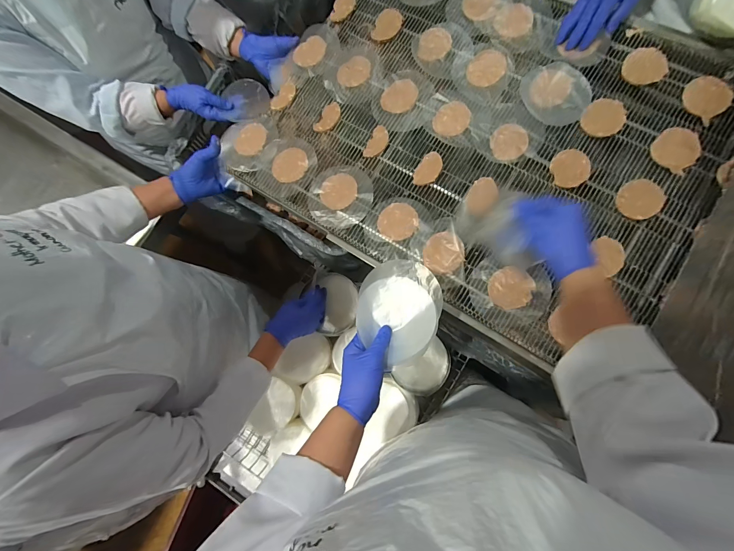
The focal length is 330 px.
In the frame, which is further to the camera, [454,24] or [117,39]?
[117,39]

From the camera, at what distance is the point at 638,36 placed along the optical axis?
596mm

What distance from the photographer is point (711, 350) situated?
36.3 centimetres

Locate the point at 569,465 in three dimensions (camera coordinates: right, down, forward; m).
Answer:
(0.233, 0.219, 0.382)

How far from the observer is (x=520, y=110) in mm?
595

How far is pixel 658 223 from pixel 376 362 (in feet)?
1.671

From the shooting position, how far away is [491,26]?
637 mm

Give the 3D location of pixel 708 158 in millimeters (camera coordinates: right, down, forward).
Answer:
(556, -191, 540)

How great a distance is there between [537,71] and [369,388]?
627 mm

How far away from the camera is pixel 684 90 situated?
57.0cm

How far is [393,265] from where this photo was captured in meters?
0.487

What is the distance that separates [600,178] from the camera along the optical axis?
0.565m

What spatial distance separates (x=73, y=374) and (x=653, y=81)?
0.955 m

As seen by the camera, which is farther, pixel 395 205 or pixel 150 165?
pixel 150 165

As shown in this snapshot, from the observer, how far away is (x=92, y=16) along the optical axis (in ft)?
2.153

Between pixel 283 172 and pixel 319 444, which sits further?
pixel 283 172

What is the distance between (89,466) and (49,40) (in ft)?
2.550

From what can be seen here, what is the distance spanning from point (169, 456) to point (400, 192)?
556 mm

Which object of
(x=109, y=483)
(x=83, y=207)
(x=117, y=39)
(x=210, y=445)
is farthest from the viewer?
(x=117, y=39)

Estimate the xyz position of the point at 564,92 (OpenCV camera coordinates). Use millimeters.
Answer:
(352, -326, 591)

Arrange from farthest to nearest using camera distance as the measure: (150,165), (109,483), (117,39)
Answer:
(150,165), (117,39), (109,483)

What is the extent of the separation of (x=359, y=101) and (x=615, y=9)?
17.84 inches

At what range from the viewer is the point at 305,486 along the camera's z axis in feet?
1.204
